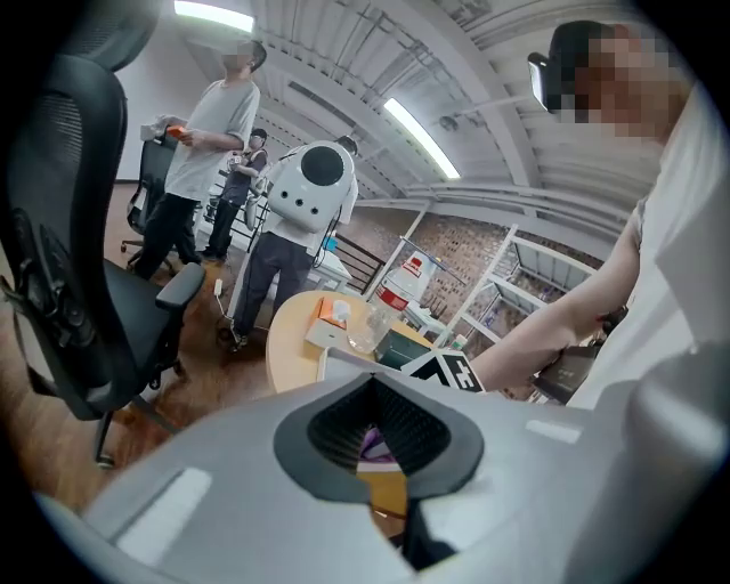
How far is the spot at (436, 313) from where the picture was taken?
(1) 1.32 m
(2) 2.32 m
2
How far back from the lens is the spot at (516, 188)?
(1) 0.31 m
(2) 1.45 m
(3) 0.15 m
(4) 0.67 m
2
Find which of the spot at (443, 253) and the spot at (356, 260) lies farther from the camera.
(1) the spot at (356, 260)
(2) the spot at (443, 253)
1
From the camera's point of view, is the spot at (416, 367) or the spot at (461, 347) farther away?
(1) the spot at (461, 347)
(2) the spot at (416, 367)
1
What depth would a depth sensor at the camera report for the spot at (446, 219)?
(1) 2.87 m
(2) 1.32 m
(3) 0.61 m
(4) 0.28 m
1
